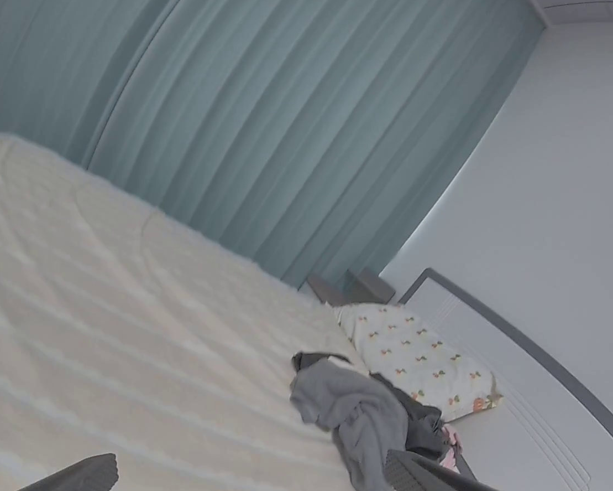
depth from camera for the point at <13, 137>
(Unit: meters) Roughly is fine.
0.8 meters
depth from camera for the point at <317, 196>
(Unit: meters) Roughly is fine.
1.5 meters
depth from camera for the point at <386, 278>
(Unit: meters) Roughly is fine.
1.7 meters
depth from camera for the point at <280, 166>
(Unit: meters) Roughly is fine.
1.4 meters
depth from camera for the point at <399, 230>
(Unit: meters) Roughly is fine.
1.7 meters
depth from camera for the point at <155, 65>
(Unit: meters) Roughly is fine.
1.1 meters
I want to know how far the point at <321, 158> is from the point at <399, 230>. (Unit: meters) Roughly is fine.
0.6 meters
